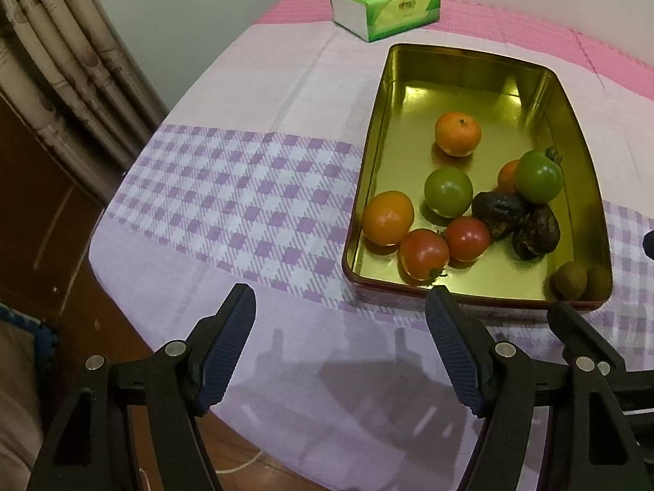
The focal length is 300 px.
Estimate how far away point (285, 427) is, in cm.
15.4
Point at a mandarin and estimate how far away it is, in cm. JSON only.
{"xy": [458, 133], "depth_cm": 21.8}
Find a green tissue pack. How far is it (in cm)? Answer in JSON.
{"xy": [386, 6], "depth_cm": 31.4}
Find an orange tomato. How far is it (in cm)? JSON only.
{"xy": [387, 217], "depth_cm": 18.9}
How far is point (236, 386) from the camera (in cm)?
17.2
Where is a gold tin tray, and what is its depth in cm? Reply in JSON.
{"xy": [460, 88], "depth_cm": 28.1}
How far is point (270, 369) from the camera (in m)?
0.18
